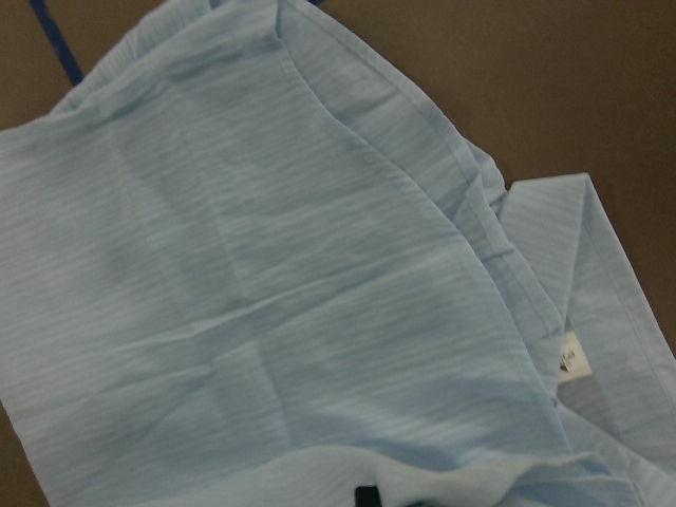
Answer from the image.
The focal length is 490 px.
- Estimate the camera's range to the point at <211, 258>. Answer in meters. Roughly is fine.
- Approx. 0.30 meters.
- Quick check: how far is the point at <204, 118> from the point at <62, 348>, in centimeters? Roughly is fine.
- Approx. 18 centimeters.
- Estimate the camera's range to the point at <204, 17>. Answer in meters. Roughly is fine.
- Approx. 0.27 meters.
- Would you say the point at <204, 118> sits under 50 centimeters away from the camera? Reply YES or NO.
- YES.
